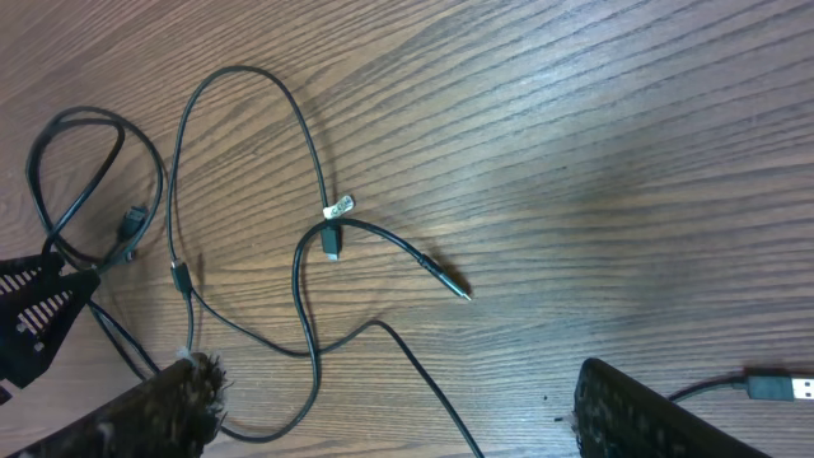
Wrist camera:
Question: Within 3 centimeters, is the end effector aimed at the small plug @ [425, 261]?
Answer: Nope

Question: How far ahead of the fingertips is the small plug @ [425, 261], measured along the gripper's pointing direction, in centimetres?
Answer: ~17 centimeters

